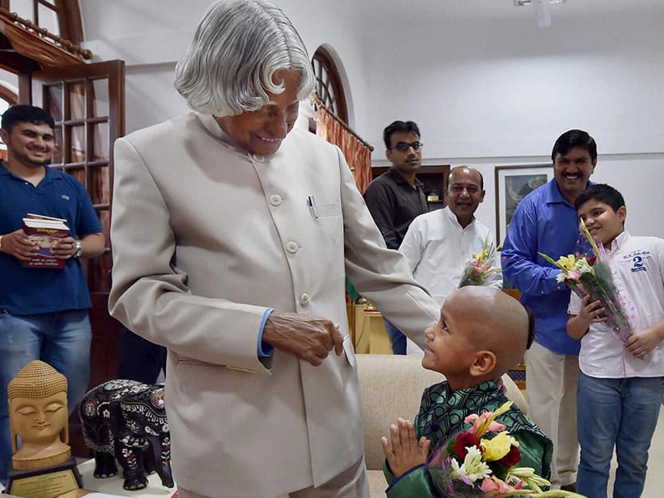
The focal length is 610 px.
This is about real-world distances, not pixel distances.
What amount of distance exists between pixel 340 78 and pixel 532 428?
6658 millimetres

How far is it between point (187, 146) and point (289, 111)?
0.21 metres

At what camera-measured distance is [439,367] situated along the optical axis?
125 centimetres

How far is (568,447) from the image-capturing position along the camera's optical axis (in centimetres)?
309

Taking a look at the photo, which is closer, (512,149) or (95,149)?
(95,149)

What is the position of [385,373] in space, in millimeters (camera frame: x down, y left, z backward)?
(513, -219, -2513)

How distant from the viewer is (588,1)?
7.70 meters

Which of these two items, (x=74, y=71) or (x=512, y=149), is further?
(x=512, y=149)

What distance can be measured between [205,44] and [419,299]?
68 cm

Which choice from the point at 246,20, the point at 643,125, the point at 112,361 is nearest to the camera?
the point at 246,20

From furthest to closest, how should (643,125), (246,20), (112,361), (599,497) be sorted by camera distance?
1. (643,125)
2. (112,361)
3. (599,497)
4. (246,20)

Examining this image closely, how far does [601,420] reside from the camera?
241 cm

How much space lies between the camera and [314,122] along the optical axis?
468 cm

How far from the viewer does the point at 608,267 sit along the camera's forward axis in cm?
234

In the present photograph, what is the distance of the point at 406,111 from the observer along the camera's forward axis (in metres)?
8.59

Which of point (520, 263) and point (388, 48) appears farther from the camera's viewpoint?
point (388, 48)

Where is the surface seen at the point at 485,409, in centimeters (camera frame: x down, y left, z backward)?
(32, -31, -122)

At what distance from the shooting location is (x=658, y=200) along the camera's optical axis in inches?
316

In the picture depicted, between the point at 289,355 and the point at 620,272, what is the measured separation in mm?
1793

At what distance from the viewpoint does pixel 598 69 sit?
26.8 feet

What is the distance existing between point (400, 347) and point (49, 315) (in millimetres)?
1822

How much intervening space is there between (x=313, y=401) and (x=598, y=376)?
1655 mm

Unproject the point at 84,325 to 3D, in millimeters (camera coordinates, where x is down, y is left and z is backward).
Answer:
(383, 1239, -3020)
